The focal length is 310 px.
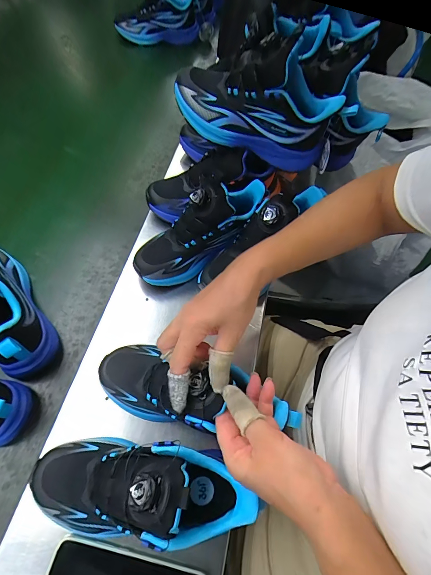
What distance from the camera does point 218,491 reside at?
33.6 cm

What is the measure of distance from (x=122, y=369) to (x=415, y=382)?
29.9cm

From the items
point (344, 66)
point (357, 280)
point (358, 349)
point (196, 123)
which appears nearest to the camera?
point (358, 349)

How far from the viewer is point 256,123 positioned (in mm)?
423

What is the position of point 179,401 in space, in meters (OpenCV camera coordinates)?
(-0.035, 0.111, 0.296)

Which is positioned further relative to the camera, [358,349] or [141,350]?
[141,350]

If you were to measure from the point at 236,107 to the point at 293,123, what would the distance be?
0.268 feet

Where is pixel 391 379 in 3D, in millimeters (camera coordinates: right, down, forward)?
(131, 68, 226)

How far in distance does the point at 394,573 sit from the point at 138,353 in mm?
302

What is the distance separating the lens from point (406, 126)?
0.974 meters

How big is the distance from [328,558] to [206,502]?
0.158 metres

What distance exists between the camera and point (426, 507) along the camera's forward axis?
18.4cm

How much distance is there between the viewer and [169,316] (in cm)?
46.7

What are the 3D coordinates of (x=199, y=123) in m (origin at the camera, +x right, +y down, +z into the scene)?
(-0.024, -0.239, 0.444)

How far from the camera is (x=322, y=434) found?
0.317 metres

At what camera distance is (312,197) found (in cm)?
47.6

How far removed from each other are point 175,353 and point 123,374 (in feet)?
0.355

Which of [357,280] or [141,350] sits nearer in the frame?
[141,350]

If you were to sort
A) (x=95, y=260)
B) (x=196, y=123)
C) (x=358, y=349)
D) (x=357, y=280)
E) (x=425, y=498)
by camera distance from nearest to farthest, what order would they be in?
(x=425, y=498)
(x=358, y=349)
(x=196, y=123)
(x=95, y=260)
(x=357, y=280)

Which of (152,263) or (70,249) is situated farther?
(70,249)

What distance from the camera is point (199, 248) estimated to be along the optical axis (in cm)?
45.3

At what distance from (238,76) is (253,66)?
27mm

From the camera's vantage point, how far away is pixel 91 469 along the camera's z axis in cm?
30.6
